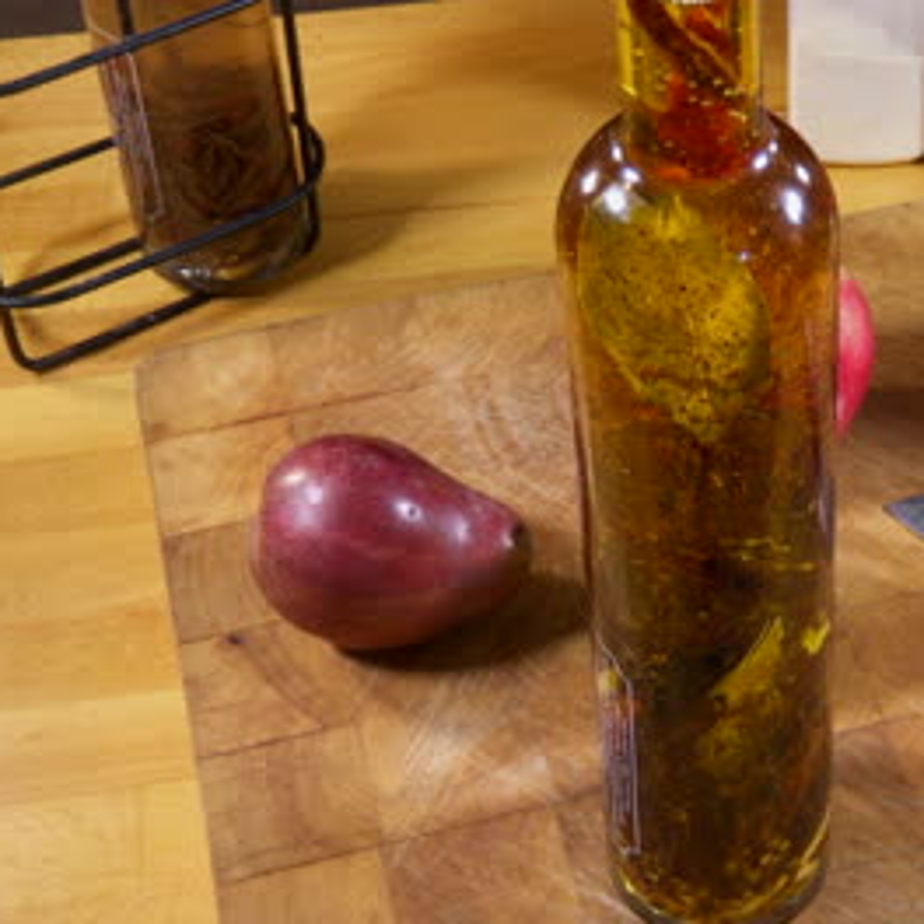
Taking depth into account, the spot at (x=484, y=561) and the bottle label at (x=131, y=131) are 0.26 meters apart.
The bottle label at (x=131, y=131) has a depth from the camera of 1.29 meters.
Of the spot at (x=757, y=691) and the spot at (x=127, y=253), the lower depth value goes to the spot at (x=757, y=691).
